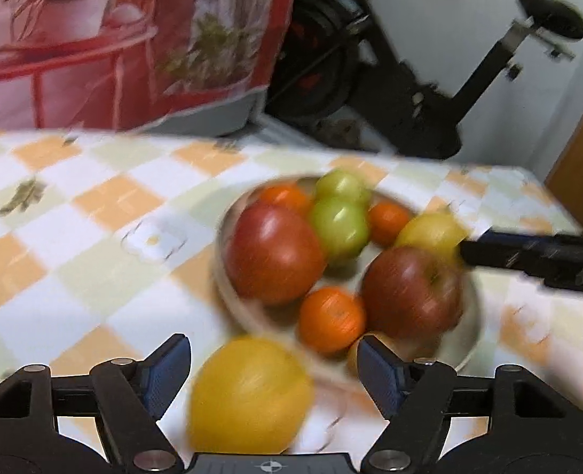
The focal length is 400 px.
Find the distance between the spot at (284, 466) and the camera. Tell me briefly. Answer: Close to 5.9 centimeters.
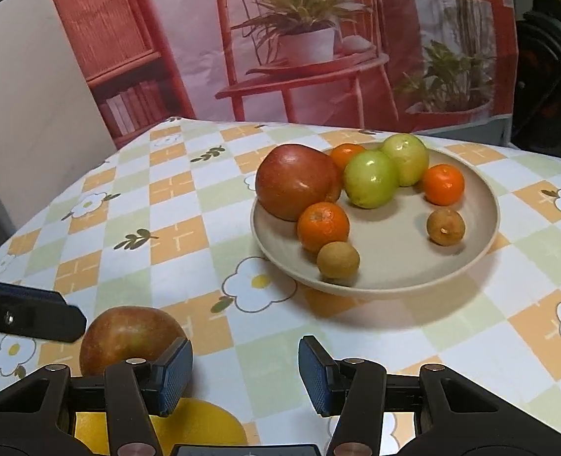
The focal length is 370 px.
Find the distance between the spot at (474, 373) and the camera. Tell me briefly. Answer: Close to 17.5 centimeters.
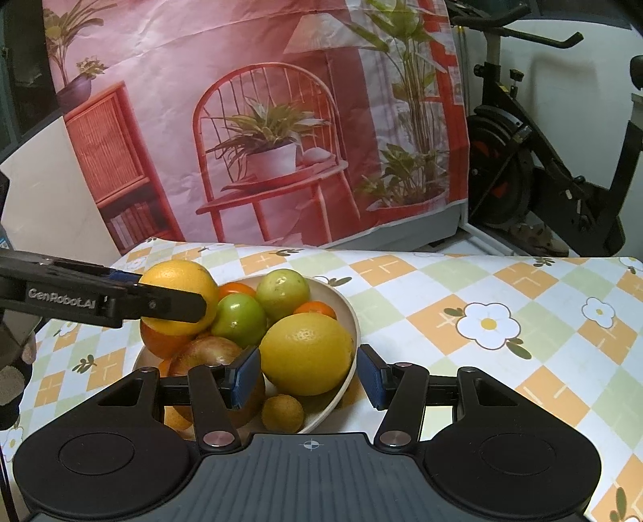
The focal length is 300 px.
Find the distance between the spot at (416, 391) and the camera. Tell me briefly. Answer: Close to 7.8 centimeters.
